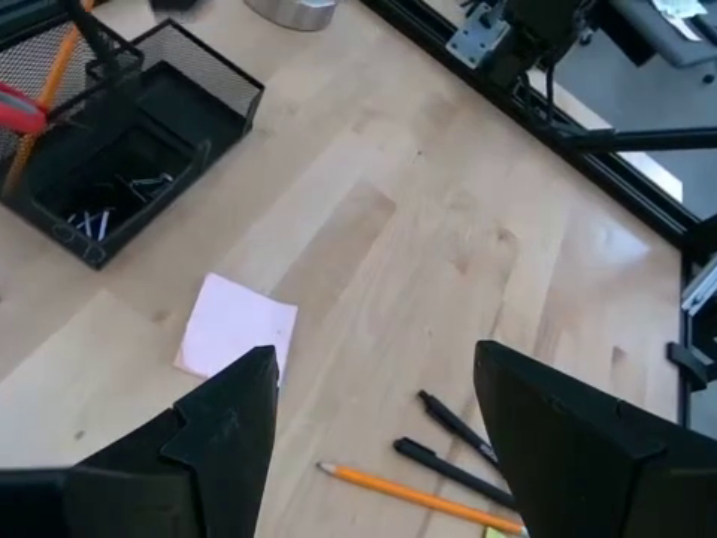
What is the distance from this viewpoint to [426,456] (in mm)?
365

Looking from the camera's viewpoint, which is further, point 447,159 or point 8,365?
point 447,159

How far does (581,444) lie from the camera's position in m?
0.070

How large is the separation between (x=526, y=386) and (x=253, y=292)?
12.11 inches

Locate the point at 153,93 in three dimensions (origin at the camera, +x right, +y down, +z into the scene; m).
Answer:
(-0.183, -0.156, 0.419)

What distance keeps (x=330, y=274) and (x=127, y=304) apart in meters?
0.164

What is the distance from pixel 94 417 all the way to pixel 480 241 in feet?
1.300

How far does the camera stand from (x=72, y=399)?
0.924 feet

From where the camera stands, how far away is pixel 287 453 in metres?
0.326

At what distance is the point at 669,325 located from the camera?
0.610 meters

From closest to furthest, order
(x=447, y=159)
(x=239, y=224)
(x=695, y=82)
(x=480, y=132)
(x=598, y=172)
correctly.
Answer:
(x=239, y=224)
(x=447, y=159)
(x=480, y=132)
(x=598, y=172)
(x=695, y=82)

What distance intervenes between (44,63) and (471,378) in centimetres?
39.8

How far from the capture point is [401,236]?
1.562ft

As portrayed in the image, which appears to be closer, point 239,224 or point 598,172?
point 239,224

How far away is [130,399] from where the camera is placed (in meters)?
0.297

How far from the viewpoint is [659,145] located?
2.127 ft

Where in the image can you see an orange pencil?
[48,93]

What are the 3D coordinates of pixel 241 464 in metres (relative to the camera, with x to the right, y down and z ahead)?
(-0.019, 0.031, 0.075)
